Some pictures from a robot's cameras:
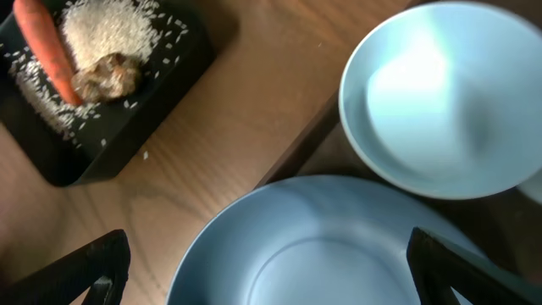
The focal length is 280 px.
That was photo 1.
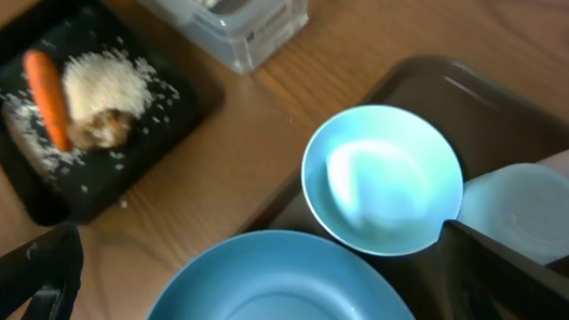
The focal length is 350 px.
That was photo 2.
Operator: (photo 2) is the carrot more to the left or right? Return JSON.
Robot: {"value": "left"}
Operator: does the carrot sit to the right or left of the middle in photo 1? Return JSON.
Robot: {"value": "left"}
